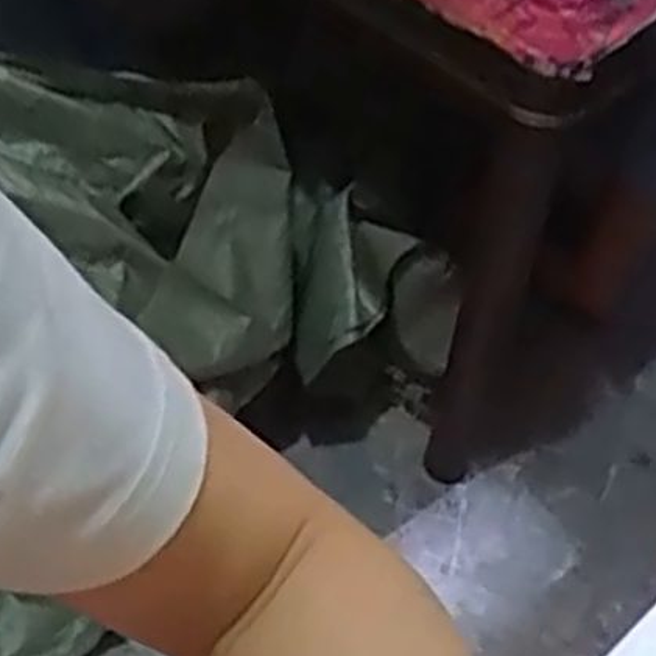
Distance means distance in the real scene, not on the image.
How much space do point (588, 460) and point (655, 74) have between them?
0.640m

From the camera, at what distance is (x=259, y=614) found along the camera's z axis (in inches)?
11.84

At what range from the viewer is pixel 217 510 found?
12.39 inches

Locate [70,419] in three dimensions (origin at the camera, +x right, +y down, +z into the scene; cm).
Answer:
(-5.6, 2.0, 25.1)

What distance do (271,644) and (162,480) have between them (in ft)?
0.197

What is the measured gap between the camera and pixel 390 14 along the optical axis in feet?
4.089

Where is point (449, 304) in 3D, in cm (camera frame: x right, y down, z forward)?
(16.3, -2.9, 152.8)

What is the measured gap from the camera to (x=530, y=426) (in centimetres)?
225.4

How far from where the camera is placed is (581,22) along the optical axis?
1.080 metres

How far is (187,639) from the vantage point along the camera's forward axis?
304 mm

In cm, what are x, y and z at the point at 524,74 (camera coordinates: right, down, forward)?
(19.2, -24.4, 113.3)

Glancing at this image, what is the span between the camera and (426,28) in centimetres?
121.7

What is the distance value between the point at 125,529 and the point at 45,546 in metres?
0.018

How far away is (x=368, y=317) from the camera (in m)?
1.550

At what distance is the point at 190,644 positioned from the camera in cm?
30.3

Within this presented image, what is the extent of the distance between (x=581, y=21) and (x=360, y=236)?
1.693 ft
